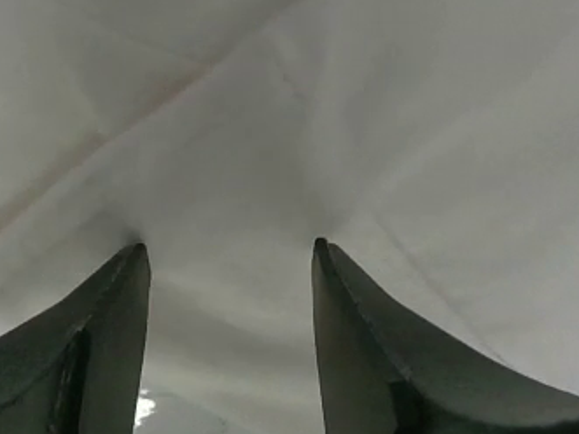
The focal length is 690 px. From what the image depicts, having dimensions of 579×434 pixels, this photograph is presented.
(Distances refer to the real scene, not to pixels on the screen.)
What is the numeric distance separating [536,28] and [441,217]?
4.8 cm

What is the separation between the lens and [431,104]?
14.8 cm

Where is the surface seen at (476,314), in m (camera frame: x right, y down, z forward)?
(0.049, 0.025, 0.188)

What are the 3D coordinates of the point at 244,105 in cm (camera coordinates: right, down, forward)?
(-0.9, -2.3, 14.0)

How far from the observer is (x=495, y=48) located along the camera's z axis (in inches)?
5.67

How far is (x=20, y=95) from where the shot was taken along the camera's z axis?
12.9 cm

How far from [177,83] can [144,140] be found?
0.015 m

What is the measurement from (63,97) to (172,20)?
1.05 inches

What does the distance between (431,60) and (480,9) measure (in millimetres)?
14

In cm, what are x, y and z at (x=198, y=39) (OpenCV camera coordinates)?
(-1.8, -3.4, 13.0)

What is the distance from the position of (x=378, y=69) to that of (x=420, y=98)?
0.012 meters

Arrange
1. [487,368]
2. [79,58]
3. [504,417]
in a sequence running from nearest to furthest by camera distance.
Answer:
[504,417] < [487,368] < [79,58]

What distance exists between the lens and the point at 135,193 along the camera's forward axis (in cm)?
14.7

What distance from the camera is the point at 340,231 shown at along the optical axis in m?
0.163

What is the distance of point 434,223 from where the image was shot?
16.7cm

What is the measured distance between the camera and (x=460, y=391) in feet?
0.256

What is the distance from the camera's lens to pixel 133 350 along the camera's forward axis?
0.127 meters

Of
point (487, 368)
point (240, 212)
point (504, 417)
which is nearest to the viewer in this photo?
point (504, 417)

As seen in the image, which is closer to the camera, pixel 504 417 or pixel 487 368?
pixel 504 417

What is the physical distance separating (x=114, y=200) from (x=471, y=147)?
0.263 ft

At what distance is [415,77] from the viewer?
0.472ft

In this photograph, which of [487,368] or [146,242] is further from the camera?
[146,242]
